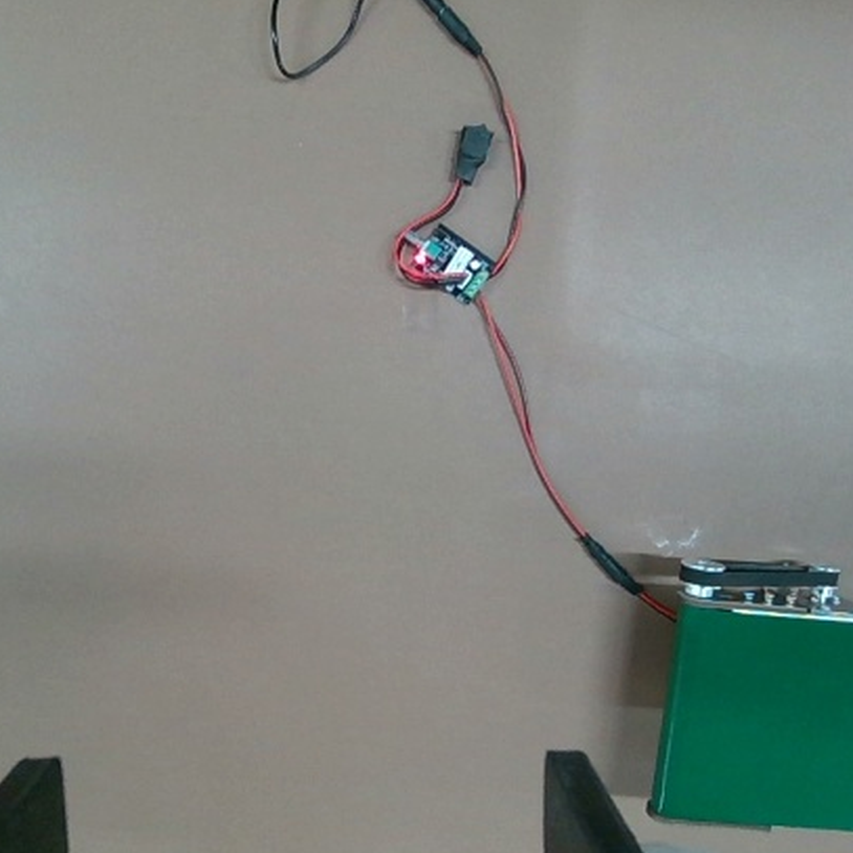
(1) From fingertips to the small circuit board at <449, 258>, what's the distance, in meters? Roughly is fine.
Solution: 0.45 meters
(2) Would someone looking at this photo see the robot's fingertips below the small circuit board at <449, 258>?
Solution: yes
